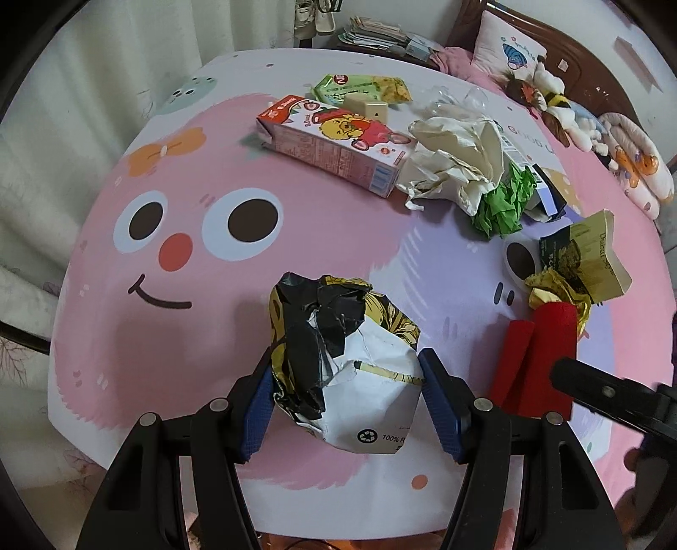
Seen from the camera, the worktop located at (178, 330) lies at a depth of 6.1 inches.
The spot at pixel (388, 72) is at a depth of 12.1 inches.
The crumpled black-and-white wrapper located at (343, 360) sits 3.8 inches from the camera.
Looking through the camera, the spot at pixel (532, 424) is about 2.6 inches away.
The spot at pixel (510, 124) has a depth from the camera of 12.3 inches.
